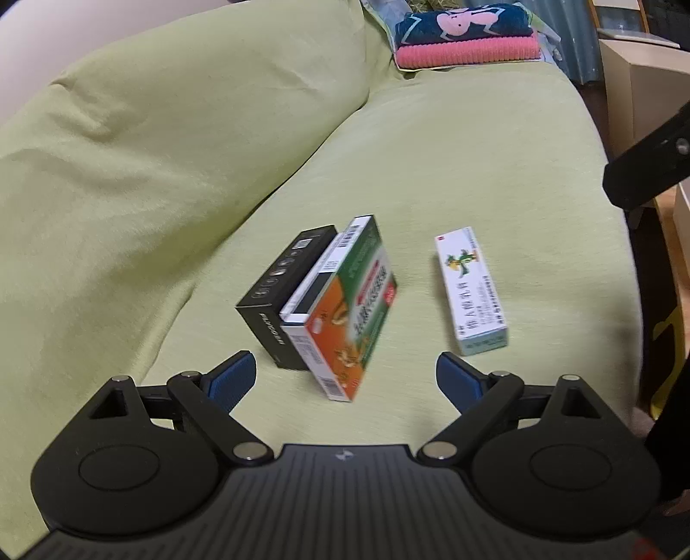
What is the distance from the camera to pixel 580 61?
1150mm

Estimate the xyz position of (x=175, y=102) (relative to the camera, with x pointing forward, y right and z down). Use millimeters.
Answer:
(426, -291, -303)

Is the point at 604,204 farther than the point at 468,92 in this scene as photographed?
No

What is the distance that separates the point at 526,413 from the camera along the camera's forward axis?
8.3 centimetres

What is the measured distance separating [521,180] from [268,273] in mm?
313

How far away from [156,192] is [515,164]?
526 mm

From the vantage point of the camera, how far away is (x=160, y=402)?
0.270 ft

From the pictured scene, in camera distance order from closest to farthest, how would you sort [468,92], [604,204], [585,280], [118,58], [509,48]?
1. [585,280]
2. [604,204]
3. [118,58]
4. [468,92]
5. [509,48]

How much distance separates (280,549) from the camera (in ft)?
0.116

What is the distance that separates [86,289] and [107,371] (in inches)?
4.73

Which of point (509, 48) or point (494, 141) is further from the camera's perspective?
point (509, 48)

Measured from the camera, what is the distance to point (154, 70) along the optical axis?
1.249 feet

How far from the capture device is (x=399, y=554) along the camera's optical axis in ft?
0.113

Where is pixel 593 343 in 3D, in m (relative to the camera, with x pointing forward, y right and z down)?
(0.196, 0.192, 0.048)

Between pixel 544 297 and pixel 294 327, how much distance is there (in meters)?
0.210

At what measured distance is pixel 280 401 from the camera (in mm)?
270

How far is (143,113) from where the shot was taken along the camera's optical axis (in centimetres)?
39.2

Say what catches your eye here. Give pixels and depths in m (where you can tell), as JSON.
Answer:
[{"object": "black box", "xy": [283, 296]}, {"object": "orange-green box", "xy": [354, 315], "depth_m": 0.252}, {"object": "sofa", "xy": [475, 142], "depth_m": 0.436}, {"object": "white carton", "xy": [470, 291], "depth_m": 0.248}]
